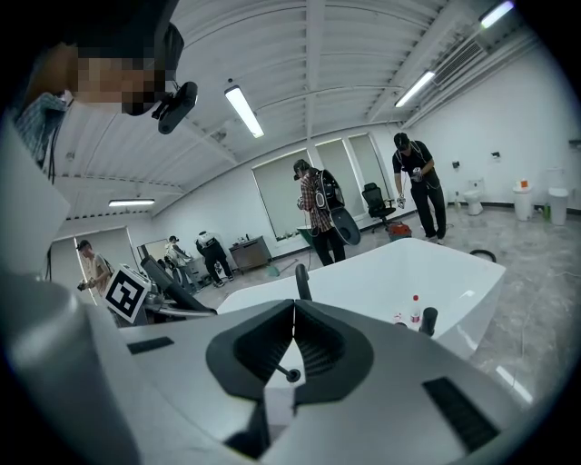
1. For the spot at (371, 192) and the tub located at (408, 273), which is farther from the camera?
The spot at (371, 192)
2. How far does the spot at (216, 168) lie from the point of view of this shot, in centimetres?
~308 centimetres
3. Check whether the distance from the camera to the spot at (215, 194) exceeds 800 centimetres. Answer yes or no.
No
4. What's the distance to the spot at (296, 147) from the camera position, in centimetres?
~318 centimetres
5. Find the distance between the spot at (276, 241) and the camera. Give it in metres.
~3.52 metres
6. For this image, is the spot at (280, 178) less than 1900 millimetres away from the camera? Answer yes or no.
No
